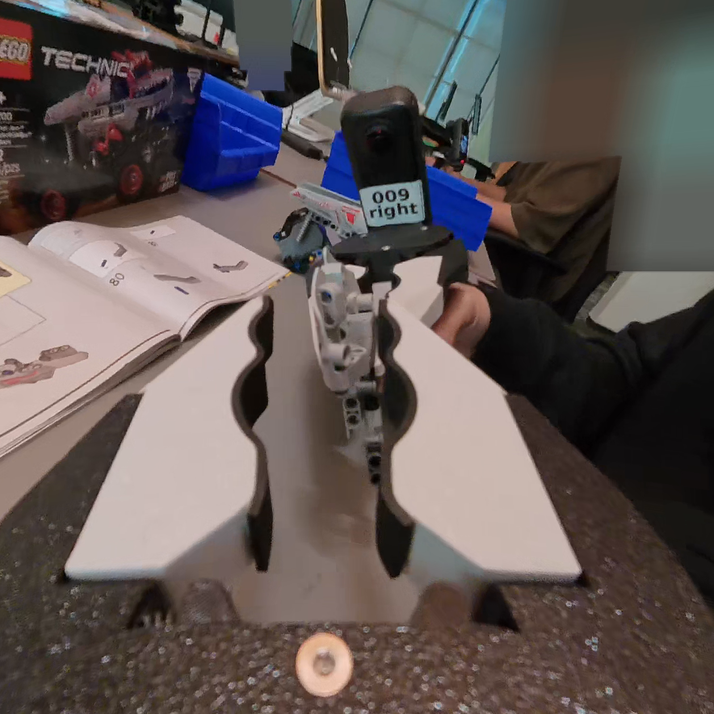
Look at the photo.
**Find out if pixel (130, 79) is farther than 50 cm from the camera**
No.

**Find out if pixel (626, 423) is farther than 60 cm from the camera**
No.

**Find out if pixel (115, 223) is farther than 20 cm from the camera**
Yes.

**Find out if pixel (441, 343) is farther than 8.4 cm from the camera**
Yes.

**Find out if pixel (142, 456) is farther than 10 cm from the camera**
No.

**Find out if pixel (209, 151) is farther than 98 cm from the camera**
No.

